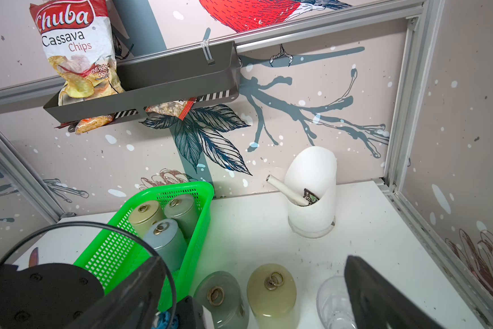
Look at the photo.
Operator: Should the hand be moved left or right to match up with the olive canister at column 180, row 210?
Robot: left
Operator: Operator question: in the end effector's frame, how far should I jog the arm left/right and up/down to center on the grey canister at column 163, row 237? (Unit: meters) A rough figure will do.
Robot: 0.20 to the left, 0.25 down
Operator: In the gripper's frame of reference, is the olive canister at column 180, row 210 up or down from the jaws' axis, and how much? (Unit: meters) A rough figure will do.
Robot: 0.24 down
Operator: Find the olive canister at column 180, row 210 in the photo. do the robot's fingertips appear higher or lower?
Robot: lower
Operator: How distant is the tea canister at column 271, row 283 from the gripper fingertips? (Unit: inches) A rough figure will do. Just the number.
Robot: 10
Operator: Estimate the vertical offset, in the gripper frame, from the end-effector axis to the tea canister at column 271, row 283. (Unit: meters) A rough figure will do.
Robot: 0.21 down
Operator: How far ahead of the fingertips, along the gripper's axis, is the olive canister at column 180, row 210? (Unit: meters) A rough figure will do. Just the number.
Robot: 0.32
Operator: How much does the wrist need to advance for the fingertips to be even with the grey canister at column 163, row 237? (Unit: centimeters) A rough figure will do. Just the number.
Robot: 24
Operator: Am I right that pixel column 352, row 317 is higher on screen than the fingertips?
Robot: no
